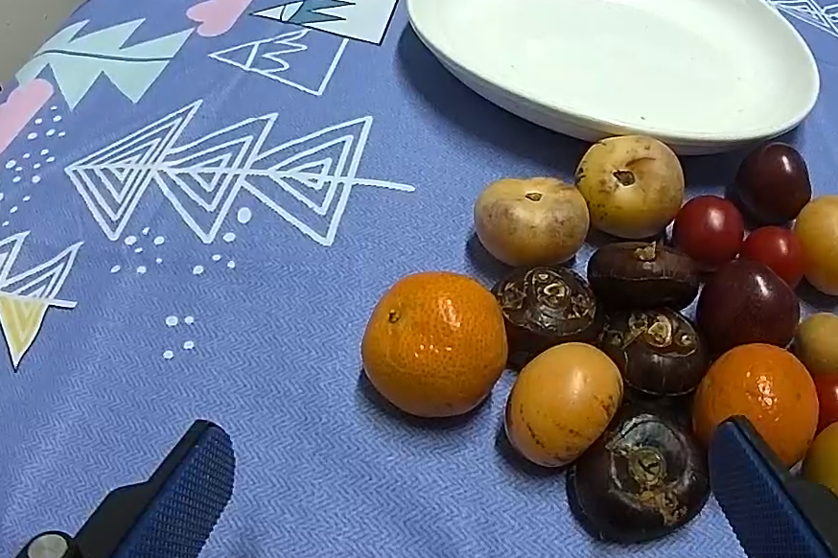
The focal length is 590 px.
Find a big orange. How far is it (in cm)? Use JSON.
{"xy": [436, 346], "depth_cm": 17.3}
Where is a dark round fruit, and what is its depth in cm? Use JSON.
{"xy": [640, 480], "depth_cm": 16.4}
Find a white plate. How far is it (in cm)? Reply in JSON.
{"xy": [592, 34], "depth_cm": 35.7}
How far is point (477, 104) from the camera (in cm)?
30.9
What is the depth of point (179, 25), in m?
0.365
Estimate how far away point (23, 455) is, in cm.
16.7
